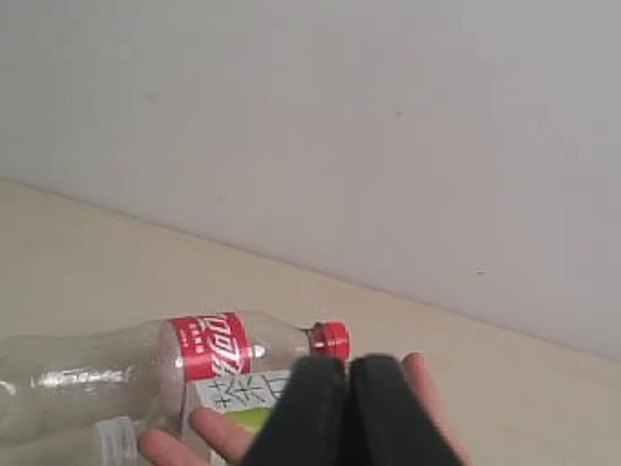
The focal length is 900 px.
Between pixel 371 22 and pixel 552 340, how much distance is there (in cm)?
30.3

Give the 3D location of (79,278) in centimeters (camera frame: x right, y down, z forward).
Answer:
(-18.8, 3.7, 74.9)

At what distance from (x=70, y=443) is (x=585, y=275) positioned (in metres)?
0.408

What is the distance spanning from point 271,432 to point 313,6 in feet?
2.144

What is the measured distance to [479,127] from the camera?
70.5 cm

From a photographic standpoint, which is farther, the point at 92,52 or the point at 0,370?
the point at 92,52

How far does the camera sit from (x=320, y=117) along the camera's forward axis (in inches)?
29.66

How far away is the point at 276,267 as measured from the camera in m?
0.805

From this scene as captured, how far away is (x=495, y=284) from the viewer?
754 mm

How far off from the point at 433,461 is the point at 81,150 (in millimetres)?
809

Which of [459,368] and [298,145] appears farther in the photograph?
[298,145]

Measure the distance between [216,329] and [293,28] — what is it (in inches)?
10.73

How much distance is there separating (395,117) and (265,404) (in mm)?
295

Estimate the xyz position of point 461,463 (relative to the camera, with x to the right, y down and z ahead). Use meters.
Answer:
(0.015, 0.023, 0.090)

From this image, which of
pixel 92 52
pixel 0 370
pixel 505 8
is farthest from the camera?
pixel 92 52

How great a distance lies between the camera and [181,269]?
2.564 feet

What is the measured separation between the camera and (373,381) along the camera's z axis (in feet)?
0.352

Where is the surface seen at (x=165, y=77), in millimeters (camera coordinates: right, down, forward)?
(-128, -137, 793)

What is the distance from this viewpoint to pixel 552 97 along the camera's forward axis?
2.213 feet

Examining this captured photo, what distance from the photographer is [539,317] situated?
75.1 centimetres

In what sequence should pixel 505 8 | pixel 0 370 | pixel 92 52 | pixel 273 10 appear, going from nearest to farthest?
pixel 0 370, pixel 505 8, pixel 273 10, pixel 92 52

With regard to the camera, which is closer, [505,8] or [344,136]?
[505,8]

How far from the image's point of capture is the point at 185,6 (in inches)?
29.87
